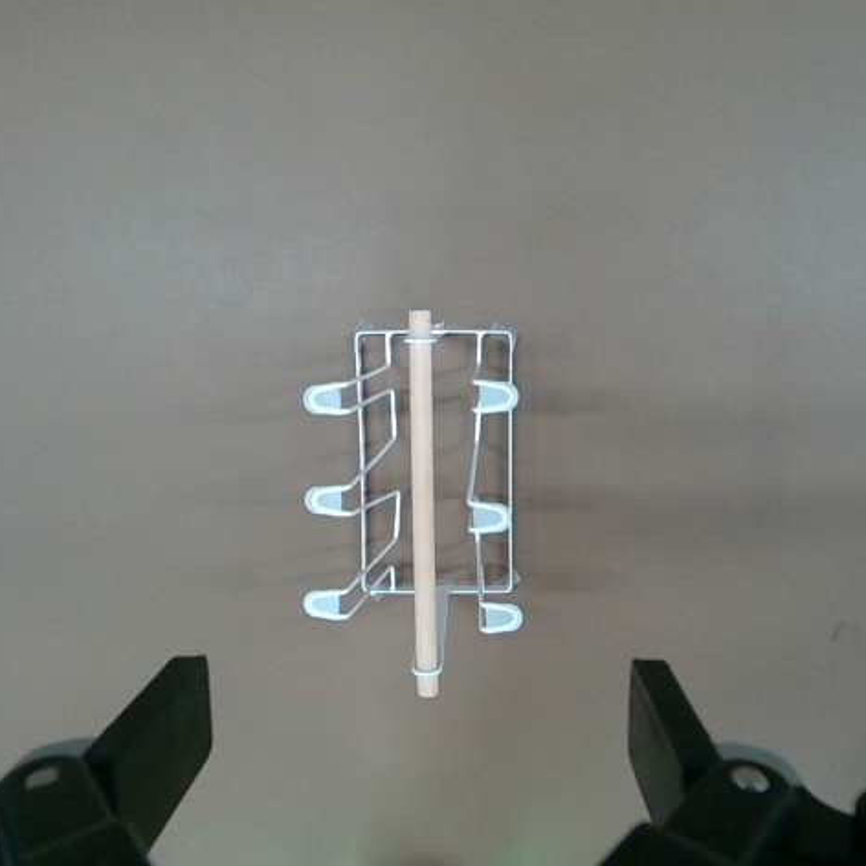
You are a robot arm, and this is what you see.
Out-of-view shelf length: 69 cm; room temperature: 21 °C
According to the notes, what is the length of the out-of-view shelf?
69 cm
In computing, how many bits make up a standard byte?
Eight bits
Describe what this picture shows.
A white wire rack with pale-tipped prongs and a light-coloured rod down its middle sits on a plain brownish surface, with two dark gripper fingers at the bottom edge.
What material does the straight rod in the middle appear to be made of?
Wood
What direction, left or right, puts the gripper in line with the cup holder seen at [415, 505]? Reply in plain English.
Measured against the claw, the cup holder seen at [415, 505] lies left.
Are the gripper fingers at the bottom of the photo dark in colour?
Yes, the gripper fingers are dark.
